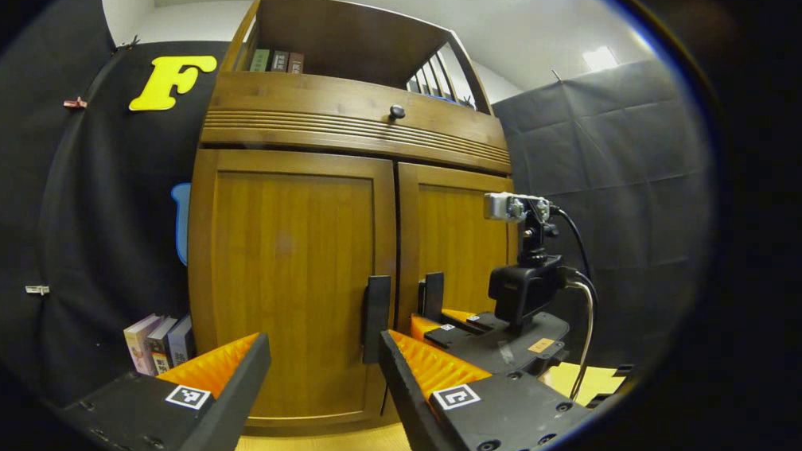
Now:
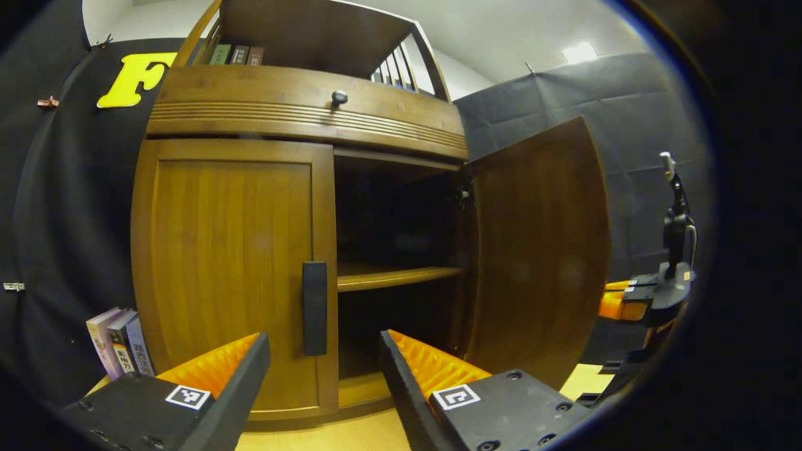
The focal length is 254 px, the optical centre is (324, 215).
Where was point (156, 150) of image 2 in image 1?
[213, 160]
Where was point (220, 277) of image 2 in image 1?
[283, 290]
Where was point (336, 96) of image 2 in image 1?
[393, 110]
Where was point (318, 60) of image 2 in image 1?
[357, 67]
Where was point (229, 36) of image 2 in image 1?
[267, 41]
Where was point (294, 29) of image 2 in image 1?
[333, 37]
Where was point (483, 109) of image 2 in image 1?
[513, 117]
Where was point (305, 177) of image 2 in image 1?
[367, 193]
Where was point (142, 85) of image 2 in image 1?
[175, 88]
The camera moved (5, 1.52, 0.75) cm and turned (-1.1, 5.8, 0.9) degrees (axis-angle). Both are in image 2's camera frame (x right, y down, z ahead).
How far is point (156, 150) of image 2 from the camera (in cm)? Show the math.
In image 1: (213, 160)
Lens distortion: too large to triangulate
Depth ≈ 28.0 cm
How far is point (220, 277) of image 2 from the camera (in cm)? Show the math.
In image 1: (283, 290)
Lens distortion: too large to triangulate
Depth ≈ 29.9 cm
